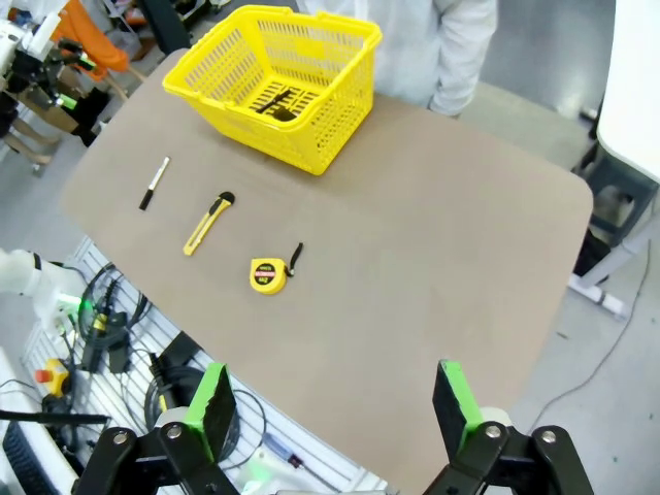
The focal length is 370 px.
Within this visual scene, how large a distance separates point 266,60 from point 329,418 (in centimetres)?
73.3

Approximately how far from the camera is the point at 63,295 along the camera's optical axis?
0.807 m

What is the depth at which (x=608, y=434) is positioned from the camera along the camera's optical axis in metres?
1.092

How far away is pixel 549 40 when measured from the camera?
1.826 metres

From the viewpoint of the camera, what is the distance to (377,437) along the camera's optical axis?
497 millimetres

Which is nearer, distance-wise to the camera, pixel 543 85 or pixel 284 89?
pixel 284 89

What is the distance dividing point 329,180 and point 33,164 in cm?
331.9

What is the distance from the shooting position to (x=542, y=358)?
1.283 metres

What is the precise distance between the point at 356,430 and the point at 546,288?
36.2 centimetres

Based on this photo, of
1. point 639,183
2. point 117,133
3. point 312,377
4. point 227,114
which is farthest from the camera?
point 639,183

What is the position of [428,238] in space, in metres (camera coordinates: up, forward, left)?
(0.029, 0.588, -0.158)

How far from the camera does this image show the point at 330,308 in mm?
583

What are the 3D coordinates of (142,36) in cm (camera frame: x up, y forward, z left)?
(203.8, 274.0, 173.6)

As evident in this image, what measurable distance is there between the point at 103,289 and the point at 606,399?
5.981ft

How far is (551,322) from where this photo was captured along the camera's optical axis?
1.633 ft

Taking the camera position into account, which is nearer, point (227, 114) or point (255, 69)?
point (227, 114)

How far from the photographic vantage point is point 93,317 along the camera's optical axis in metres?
0.833

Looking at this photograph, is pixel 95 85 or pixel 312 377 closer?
pixel 312 377

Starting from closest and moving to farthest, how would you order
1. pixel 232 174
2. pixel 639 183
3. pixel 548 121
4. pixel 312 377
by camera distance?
pixel 312 377 → pixel 232 174 → pixel 639 183 → pixel 548 121

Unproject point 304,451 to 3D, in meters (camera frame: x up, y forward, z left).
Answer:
(-0.367, 0.642, 0.048)

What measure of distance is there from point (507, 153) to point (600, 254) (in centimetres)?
105.7

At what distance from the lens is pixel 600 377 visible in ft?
3.892

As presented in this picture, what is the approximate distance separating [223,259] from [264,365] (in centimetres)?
20.9
